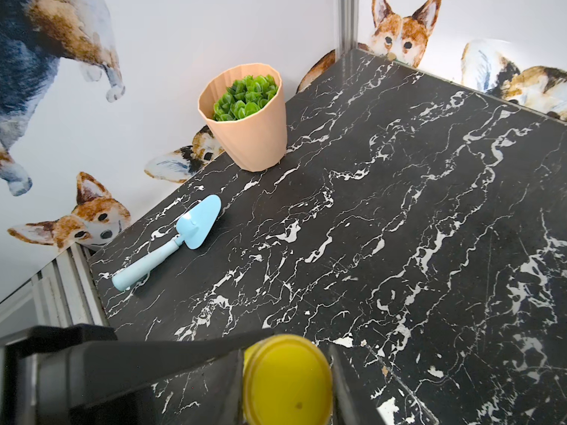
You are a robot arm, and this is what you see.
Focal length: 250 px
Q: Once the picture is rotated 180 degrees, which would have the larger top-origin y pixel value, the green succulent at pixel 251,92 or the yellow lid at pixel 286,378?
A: the green succulent
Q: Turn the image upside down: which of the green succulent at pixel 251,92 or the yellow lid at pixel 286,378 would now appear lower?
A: the green succulent
